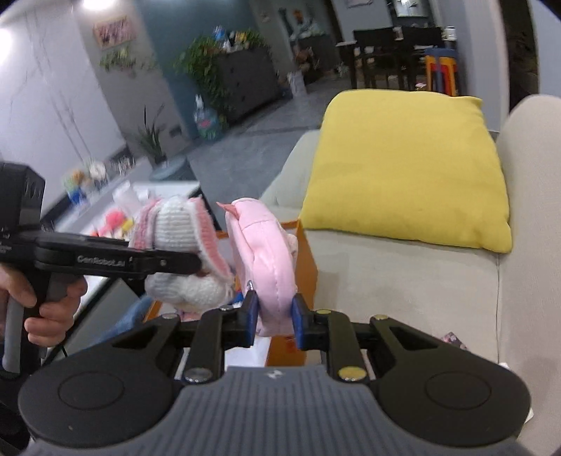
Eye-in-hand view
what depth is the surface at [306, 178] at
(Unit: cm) 66.1 cm
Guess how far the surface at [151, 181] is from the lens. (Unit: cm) 121.3 cm
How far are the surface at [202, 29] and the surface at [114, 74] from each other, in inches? 51.8 in
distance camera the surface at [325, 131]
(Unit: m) 0.550 m
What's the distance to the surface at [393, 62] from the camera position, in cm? 201.7 cm
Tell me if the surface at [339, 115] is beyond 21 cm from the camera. yes
